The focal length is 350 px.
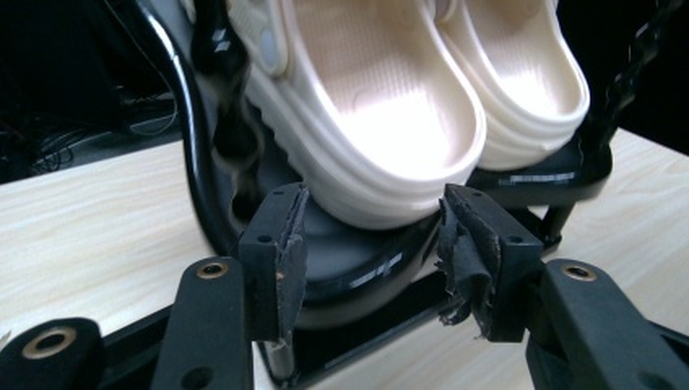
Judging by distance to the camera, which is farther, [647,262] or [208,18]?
[647,262]

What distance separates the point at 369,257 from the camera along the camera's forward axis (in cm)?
16.7

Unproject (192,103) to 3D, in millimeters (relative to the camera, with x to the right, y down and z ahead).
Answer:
(-82, -50, 190)

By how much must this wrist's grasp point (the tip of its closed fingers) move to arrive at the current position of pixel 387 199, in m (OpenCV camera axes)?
(0.010, -0.006, 0.044)

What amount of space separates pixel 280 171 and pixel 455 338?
0.172 m

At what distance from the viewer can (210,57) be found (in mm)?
93

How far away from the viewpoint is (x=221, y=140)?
0.111m

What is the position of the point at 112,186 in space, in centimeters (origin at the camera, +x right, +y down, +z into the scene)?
(-25.2, -1.0, 38.1)

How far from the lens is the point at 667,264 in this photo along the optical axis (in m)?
0.303

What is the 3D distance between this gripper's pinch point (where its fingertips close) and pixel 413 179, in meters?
0.047

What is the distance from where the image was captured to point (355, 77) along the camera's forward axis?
0.185 m

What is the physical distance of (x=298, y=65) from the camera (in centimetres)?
15.2

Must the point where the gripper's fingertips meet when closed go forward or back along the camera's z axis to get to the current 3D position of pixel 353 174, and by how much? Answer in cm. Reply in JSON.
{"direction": "forward", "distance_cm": 4.0}

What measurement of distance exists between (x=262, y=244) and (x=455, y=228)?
5.4 centimetres

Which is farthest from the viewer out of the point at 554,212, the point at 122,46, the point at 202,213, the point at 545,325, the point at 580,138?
the point at 122,46

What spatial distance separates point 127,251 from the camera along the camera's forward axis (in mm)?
311

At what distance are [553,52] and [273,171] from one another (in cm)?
18.4

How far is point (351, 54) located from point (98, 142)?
1813mm

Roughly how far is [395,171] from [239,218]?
68 millimetres

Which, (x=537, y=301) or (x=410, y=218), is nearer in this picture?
(x=537, y=301)

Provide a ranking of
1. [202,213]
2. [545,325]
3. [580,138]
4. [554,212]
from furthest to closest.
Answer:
1. [554,212]
2. [580,138]
3. [202,213]
4. [545,325]

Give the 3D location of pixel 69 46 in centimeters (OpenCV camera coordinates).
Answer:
(-106.6, -57.7, 135.3)

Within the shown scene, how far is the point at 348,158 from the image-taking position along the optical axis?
0.494 ft

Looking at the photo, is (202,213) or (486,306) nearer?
(486,306)

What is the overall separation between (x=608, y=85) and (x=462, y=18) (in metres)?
0.124

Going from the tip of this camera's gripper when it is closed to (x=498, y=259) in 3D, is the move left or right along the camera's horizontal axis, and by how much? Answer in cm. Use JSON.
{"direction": "right", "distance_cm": 2.3}

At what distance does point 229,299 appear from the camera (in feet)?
0.207
